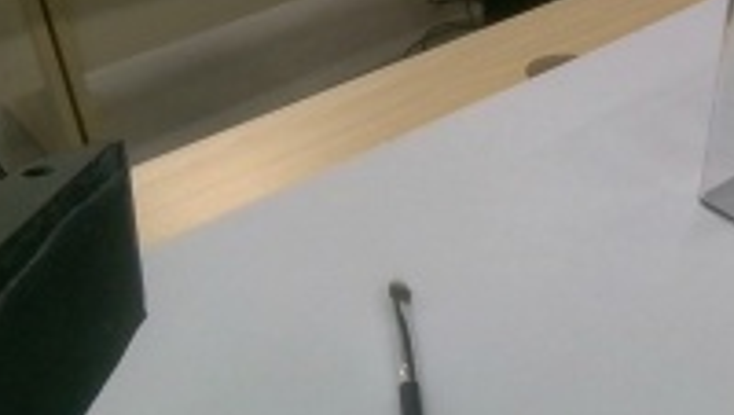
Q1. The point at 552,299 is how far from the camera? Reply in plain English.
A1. Maybe 31.4 cm.

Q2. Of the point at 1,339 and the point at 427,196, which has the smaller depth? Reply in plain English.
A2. Looks like the point at 1,339.

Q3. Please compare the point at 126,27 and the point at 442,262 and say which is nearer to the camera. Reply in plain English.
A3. The point at 442,262.

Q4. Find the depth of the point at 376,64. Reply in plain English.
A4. 191.5 cm.

